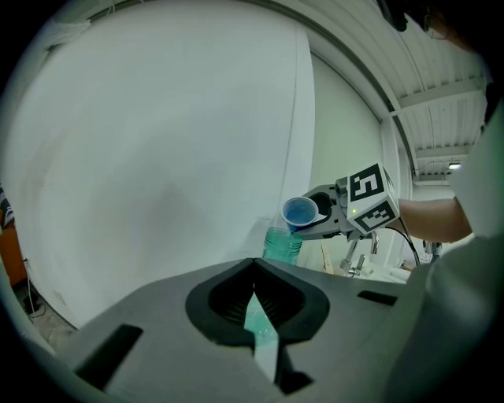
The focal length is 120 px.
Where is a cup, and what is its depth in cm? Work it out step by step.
Location: (300, 212)
Edges: (284, 219), (315, 203)
Apparent size = √((315 - 284)² + (219 - 203)²) = 35 px
Real size ≈ 7.5 cm
Distance from the camera = focal length · real size / apparent size = 120 · 7.5 / 35 = 25.7 cm
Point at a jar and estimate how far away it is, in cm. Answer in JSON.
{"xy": [282, 245], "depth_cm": 17.6}
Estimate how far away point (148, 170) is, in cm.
21.7
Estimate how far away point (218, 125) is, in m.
0.26
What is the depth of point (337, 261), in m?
0.53
